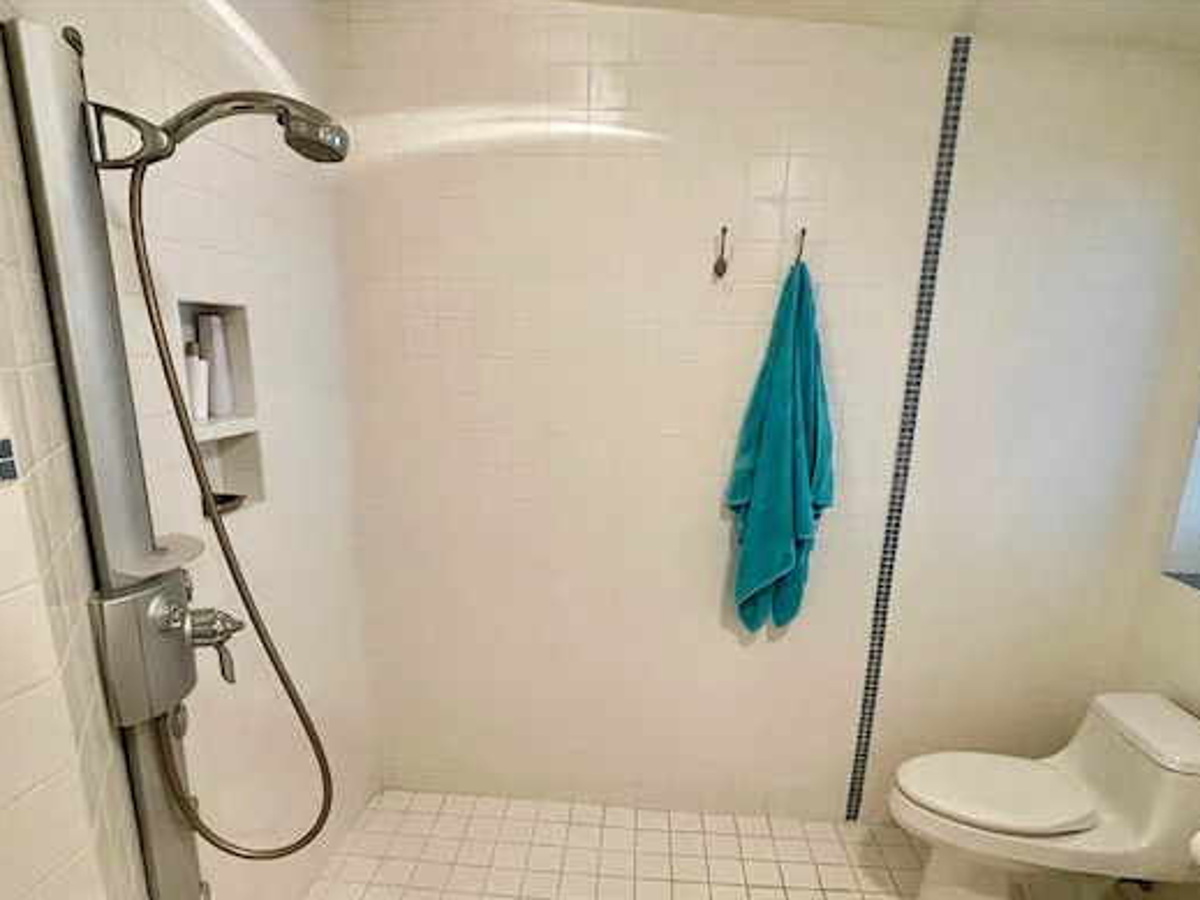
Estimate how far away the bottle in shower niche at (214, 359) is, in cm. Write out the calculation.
Edge pixels: (209, 312), (222, 417)
Physical span ≈ 23.0 cm
Apparent span = √((222 − 209)² + (417 − 312)²) = 106 px
Focal length ≈ 710 px
Distance from the camera = focal length × physical span / apparent span = 710 × 23.0 / 106 = 154.1 cm
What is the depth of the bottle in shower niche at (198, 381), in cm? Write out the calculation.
Edge pixels: (194, 341), (202, 421)
Physical span ≈ 16.6 cm
Apparent span = √((202 − 194)² + (421 − 341)²) = 80 px
Distance from the camera = focal length × physical span / apparent span = 710 × 16.6 / 80 = 147.3 cm
